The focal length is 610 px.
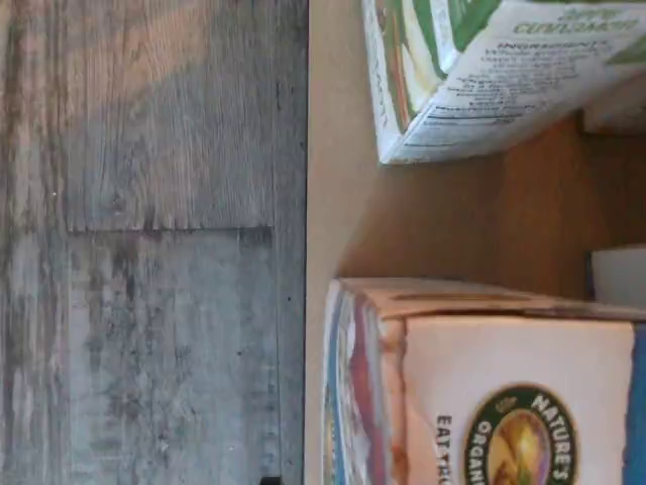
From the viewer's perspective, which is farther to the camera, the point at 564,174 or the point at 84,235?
the point at 84,235

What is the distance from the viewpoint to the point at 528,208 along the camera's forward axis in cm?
31.4

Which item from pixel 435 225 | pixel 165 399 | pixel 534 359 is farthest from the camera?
pixel 165 399

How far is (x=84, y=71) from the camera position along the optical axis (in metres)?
0.40

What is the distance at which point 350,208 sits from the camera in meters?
0.31

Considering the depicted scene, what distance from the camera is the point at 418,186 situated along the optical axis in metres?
0.31

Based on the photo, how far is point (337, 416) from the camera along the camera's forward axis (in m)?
0.20

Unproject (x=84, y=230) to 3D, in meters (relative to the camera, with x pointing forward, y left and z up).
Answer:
(0.392, 0.158, 0.014)

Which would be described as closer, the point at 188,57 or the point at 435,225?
the point at 435,225

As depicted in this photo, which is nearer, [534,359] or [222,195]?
[534,359]

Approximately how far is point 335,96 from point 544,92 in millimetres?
151

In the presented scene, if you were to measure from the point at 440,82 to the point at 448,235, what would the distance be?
0.15 m

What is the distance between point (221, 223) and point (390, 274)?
0.13 meters

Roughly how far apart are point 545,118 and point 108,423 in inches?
12.46

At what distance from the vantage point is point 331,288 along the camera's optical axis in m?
0.28

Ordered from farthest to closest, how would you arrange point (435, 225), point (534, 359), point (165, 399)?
1. point (165, 399)
2. point (435, 225)
3. point (534, 359)

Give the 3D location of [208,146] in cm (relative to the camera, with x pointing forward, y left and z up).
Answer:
(39.3, 7.9, 6.9)

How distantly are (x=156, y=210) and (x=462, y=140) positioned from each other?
0.720 feet

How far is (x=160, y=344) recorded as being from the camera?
390mm

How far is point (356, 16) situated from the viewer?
1.025 feet

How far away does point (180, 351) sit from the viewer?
390 mm

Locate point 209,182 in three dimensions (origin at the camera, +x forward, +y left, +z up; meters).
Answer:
(0.393, 0.079, 0.046)
